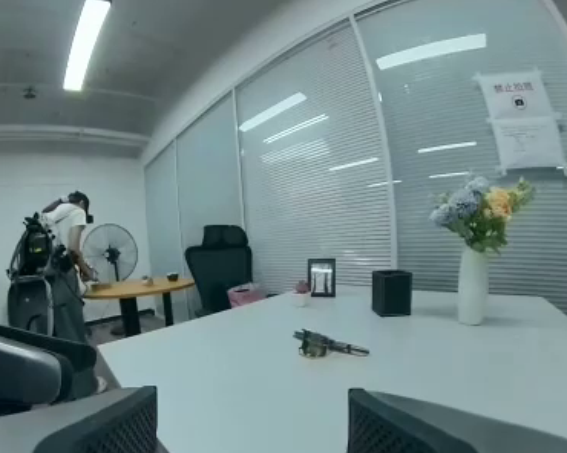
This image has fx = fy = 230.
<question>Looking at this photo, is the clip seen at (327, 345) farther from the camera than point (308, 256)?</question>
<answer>No.</answer>
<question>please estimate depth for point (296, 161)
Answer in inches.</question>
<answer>About 60.9in.</answer>
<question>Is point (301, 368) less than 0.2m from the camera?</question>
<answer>No.</answer>
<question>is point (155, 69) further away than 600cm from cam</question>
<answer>No.</answer>
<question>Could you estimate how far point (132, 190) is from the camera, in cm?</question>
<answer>Point (132, 190) sits about 315.6cm away.</answer>
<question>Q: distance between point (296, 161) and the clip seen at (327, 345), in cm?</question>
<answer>It's about 132.4cm.</answer>
